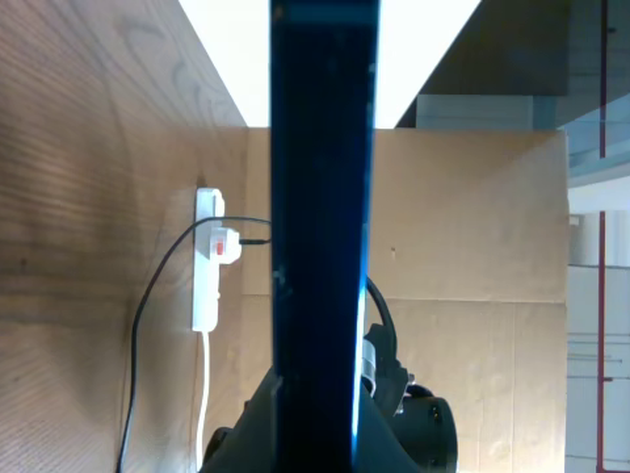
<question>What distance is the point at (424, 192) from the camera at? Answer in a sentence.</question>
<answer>I'd estimate 39.4 in.</answer>
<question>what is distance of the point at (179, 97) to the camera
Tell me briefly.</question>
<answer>Depth: 20.6 in.</answer>
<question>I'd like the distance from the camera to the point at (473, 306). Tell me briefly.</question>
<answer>Somewhere near 39.3 in.</answer>
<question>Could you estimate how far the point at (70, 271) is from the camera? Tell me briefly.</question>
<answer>Looks like 11.7 in.</answer>
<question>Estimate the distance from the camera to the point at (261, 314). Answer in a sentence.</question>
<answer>I'd estimate 40.9 in.</answer>
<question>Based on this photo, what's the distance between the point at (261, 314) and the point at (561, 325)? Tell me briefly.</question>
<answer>approx 27.8 in</answer>
